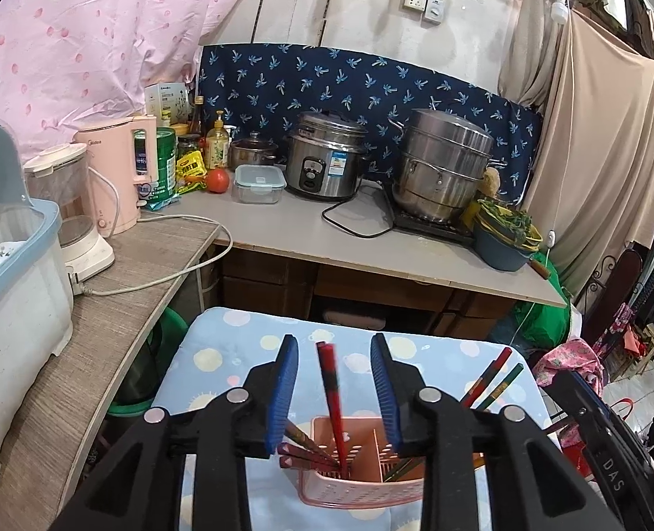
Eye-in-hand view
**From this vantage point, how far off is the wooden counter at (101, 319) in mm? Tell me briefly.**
The depth is 329 millimeters.

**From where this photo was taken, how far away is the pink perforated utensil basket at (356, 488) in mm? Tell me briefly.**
It's roughly 186 millimeters from the lens.

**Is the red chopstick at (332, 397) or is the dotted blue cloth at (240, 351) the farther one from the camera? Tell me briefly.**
The dotted blue cloth is more distant.

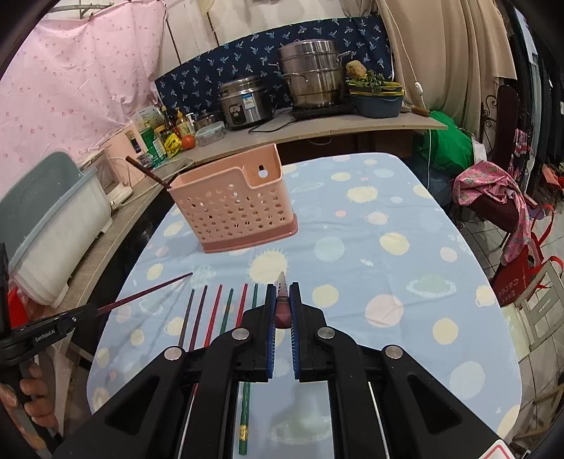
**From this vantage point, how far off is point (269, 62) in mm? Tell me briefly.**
The depth is 946 millimeters.

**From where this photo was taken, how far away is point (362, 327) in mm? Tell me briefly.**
It's roughly 230 millimeters from the lens.

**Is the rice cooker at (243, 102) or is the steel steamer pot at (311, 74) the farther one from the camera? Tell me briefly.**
The rice cooker is more distant.

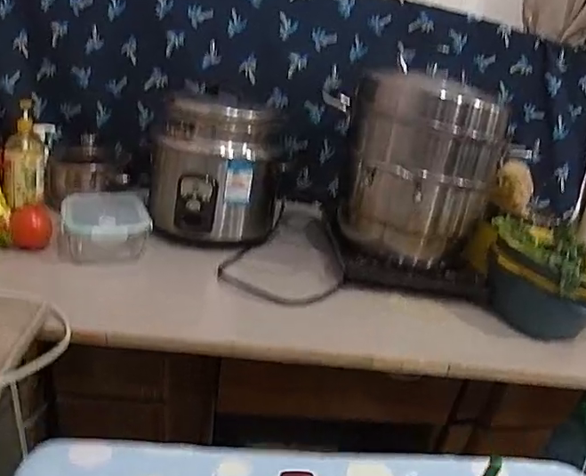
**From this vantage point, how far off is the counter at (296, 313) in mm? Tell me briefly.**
The depth is 811 millimeters.

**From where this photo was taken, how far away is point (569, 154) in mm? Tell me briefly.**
It's roughly 1167 millimeters from the lens.

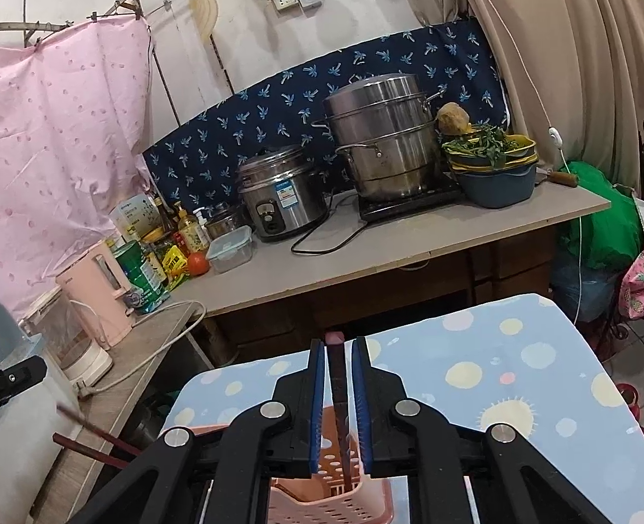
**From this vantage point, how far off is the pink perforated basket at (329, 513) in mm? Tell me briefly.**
The depth is 192 millimeters.

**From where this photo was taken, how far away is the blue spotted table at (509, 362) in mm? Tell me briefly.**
It's roughly 329 millimeters from the lens.

